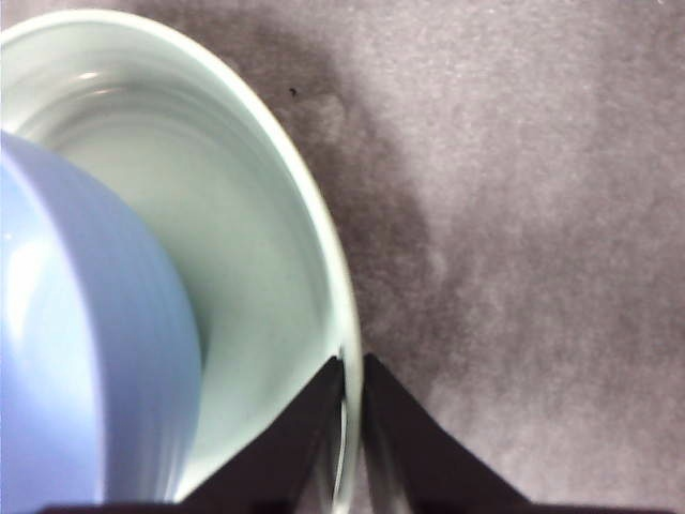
distance from point column 636, row 373 to point column 253, row 282?
A: 0.100 m B: 0.513 m C: 0.172 m D: 0.297 m
A
Is it point column 124, row 243 or point column 378, row 283 that's closer to the camera?
A: point column 378, row 283 B: point column 124, row 243
B
Please determine whether point column 253, row 282 is closer to the camera than point column 636, row 373.
A: No B: Yes
A
Need depth of point column 383, row 130 from the camera.
A: 0.498 m B: 0.131 m C: 0.319 m D: 0.205 m
B
Estimate the camera's range to point column 457, row 256.
A: 0.124 m B: 0.454 m C: 0.294 m D: 0.191 m
A
Estimate the true distance between point column 383, row 130 and point column 293, row 241.
A: 0.019 m B: 0.080 m C: 0.166 m D: 0.039 m
D
